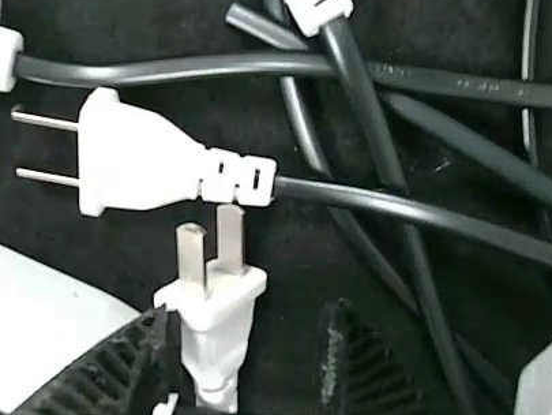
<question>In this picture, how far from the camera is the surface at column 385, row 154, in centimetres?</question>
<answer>11.9cm</answer>
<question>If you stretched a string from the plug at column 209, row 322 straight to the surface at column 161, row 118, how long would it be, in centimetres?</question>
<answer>4.1cm</answer>
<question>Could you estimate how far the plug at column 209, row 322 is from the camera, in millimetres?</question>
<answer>121mm</answer>
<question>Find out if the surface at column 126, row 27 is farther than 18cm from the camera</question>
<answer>no</answer>
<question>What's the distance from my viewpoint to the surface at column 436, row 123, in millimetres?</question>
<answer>121mm</answer>
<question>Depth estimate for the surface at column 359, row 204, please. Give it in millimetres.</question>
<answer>115mm</answer>
